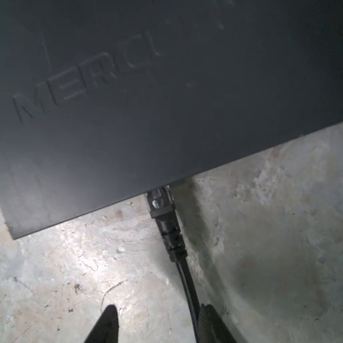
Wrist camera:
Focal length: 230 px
Prompt: Determine how far the end effector tips are from the black plug at (159,204). Give it in mm.
Response: 44mm away.

